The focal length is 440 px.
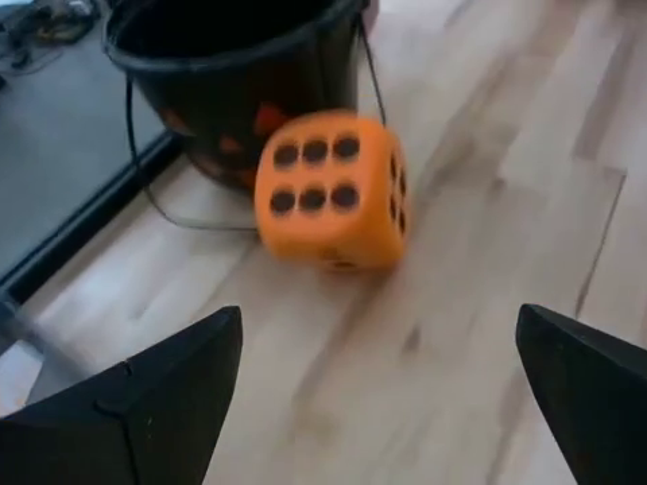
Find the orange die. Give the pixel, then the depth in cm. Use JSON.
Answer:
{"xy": [332, 190], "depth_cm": 24.1}

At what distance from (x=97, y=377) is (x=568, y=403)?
0.086 meters

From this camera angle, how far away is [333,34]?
0.270 meters

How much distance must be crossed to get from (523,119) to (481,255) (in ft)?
0.498

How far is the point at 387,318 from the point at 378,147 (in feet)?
0.366

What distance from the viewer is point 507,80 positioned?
408 mm

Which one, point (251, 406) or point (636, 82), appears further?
point (636, 82)

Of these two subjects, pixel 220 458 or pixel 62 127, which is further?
pixel 62 127

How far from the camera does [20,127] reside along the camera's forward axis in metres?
2.317

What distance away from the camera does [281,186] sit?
0.825 feet

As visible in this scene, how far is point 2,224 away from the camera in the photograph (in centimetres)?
188.6

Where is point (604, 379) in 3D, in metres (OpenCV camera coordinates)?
(0.049, 0.024, 0.073)

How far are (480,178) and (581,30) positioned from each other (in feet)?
0.773

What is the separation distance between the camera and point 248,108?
277mm

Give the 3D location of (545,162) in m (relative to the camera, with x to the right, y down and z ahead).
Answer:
(0.177, -0.064, 0.340)

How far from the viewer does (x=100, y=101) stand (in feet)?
7.639

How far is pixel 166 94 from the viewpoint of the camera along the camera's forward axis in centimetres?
27.4

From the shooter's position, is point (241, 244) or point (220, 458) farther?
point (241, 244)
